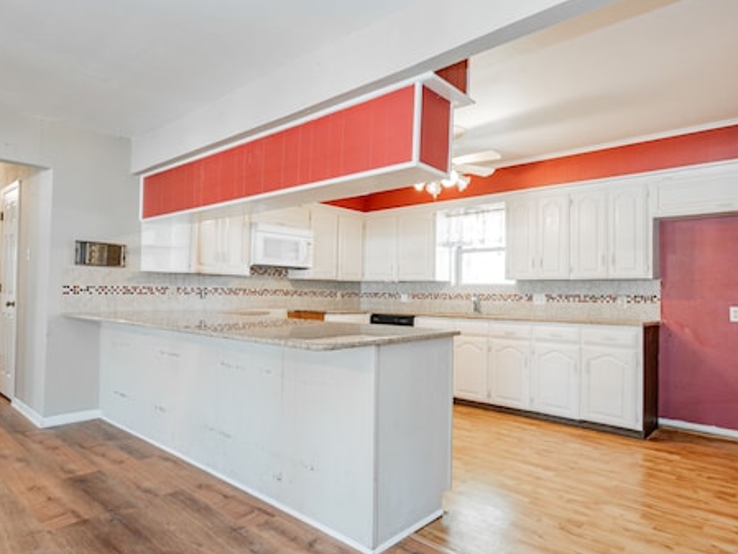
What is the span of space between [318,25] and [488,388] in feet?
11.7

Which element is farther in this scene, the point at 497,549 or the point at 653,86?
the point at 653,86

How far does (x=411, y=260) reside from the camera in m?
5.99

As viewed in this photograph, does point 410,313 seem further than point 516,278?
Yes

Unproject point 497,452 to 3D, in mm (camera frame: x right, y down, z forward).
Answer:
(906, 1255, 3565)

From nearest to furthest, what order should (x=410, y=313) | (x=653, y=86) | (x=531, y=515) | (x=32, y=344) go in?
1. (x=531, y=515)
2. (x=653, y=86)
3. (x=32, y=344)
4. (x=410, y=313)

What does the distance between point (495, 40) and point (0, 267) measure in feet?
17.5

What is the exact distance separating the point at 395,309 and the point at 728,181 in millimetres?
3639

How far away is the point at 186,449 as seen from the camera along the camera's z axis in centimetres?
320

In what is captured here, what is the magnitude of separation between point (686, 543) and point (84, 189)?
4689 mm

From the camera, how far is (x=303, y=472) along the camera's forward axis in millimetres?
2454

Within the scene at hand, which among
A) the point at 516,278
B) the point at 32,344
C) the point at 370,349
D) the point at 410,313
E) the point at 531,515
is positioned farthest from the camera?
the point at 410,313

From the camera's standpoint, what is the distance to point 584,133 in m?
4.31

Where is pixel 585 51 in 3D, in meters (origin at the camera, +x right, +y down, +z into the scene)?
(1.22, -1.28, 2.88)

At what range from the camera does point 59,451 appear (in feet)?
10.8

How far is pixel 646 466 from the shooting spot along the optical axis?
3406mm

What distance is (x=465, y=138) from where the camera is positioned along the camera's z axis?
4.42 metres

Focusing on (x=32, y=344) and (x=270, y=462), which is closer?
(x=270, y=462)

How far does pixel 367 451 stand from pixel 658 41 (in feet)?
8.72

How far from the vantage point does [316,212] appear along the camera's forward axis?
233 inches

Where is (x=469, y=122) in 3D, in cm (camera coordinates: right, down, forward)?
(79, -124, 402)

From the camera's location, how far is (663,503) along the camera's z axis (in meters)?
2.79

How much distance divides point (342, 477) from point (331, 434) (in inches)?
7.8
